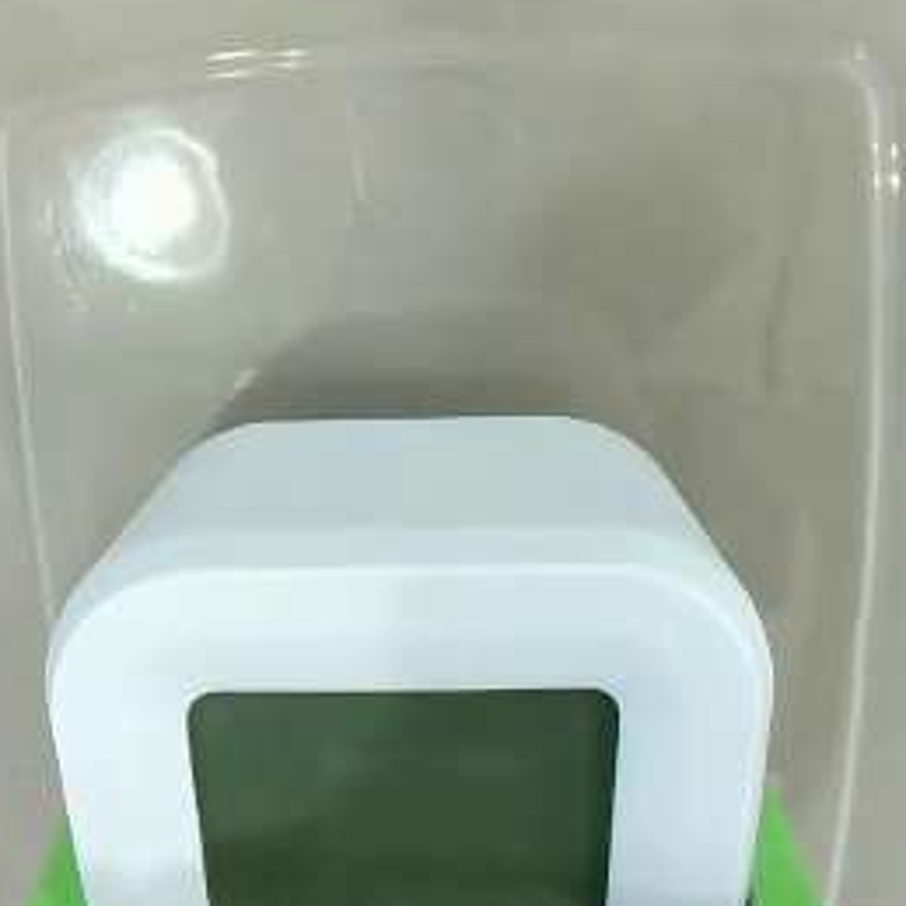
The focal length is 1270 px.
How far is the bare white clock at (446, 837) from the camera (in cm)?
11.3
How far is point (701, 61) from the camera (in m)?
0.146
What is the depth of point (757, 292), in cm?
15.5
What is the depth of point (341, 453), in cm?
12.7
